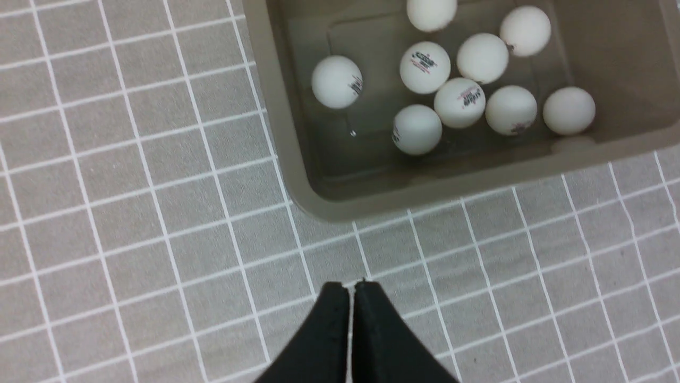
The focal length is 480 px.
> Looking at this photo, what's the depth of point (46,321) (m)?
About 0.349 m
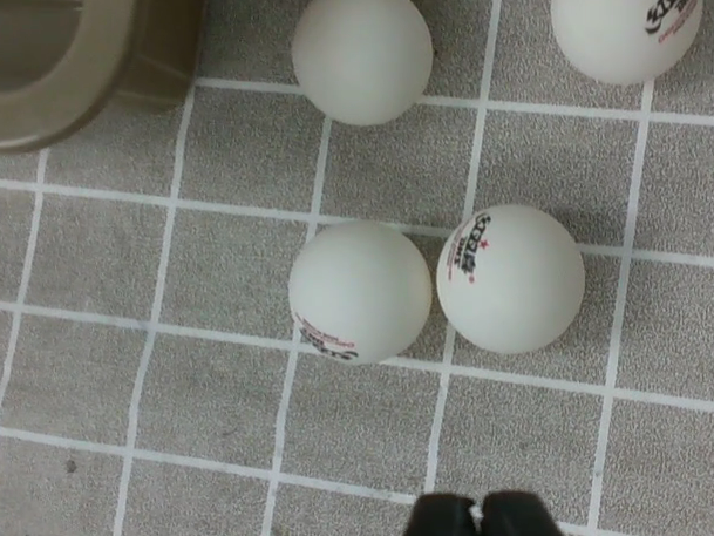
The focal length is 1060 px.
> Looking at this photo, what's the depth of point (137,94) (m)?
About 0.322 m
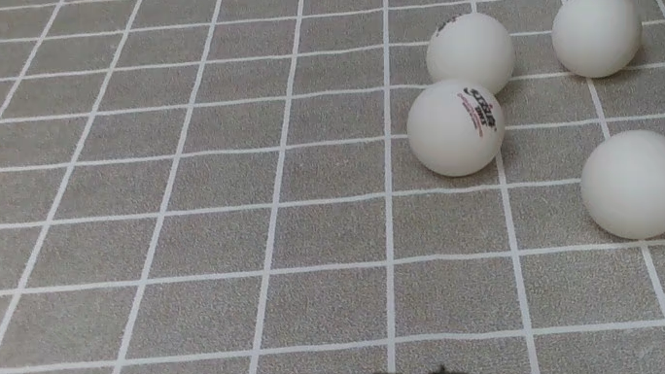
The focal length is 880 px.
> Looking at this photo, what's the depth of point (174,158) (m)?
About 0.396 m
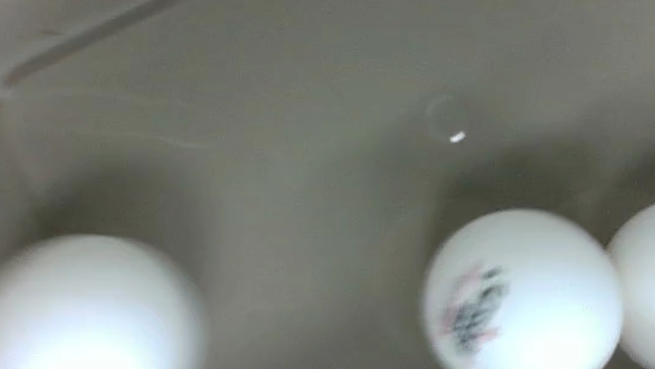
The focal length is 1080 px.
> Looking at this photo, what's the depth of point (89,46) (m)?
About 0.217 m
